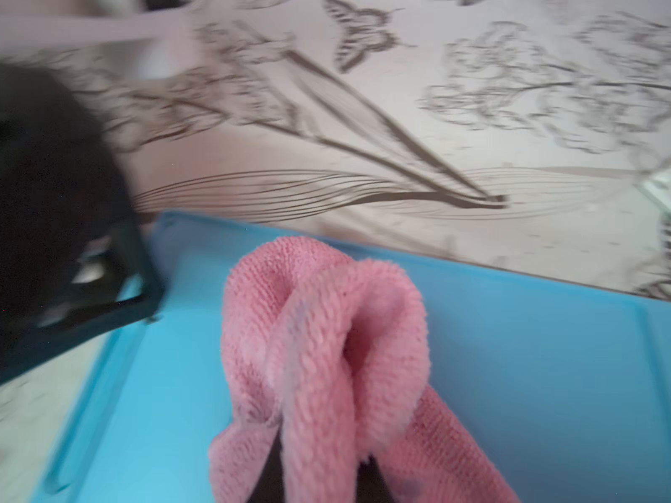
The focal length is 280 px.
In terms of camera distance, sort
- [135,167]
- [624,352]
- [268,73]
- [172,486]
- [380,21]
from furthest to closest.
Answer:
1. [380,21]
2. [268,73]
3. [135,167]
4. [624,352]
5. [172,486]

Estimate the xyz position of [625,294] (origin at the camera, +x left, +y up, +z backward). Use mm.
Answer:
(-155, -21, -161)

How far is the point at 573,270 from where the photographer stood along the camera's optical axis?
164 mm

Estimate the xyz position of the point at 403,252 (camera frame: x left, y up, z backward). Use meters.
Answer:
(-0.038, -0.001, -0.162)

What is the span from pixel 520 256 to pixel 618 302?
51 mm

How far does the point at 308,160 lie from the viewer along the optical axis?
0.184m

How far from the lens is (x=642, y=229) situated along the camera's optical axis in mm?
176

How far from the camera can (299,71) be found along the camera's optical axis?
8.47 inches

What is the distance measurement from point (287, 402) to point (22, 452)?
0.467ft

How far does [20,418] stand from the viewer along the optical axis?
120mm

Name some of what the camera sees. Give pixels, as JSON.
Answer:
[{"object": "bunched pink cloth", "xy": [328, 331]}]

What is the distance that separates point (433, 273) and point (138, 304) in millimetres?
148

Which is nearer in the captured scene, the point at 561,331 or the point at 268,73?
the point at 561,331

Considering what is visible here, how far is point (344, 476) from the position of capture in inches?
2.42

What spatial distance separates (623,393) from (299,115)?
0.228m

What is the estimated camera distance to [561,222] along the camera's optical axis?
17.5 centimetres

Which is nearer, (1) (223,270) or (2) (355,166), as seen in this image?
(1) (223,270)

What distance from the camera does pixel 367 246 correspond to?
0.163 m
